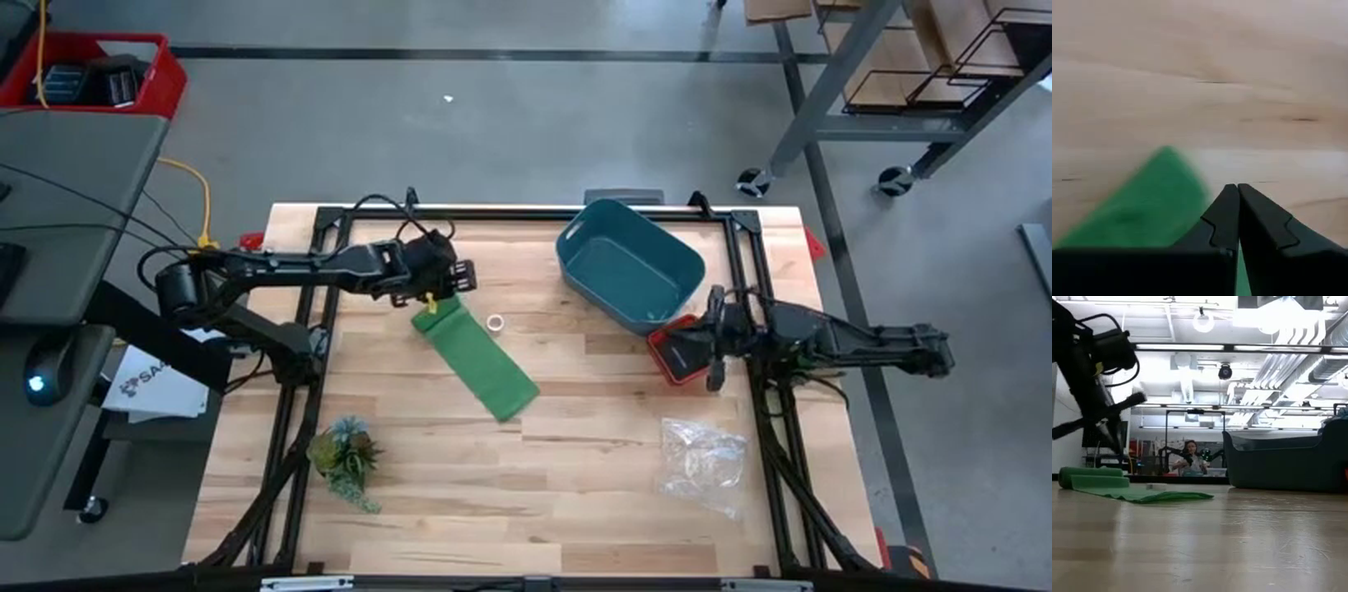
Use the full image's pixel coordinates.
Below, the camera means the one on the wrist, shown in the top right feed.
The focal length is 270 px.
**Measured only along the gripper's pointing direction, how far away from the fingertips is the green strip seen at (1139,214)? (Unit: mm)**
Estimated 38 mm.

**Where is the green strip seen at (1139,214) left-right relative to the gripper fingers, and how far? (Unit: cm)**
Looks like 5.5 cm to the left.

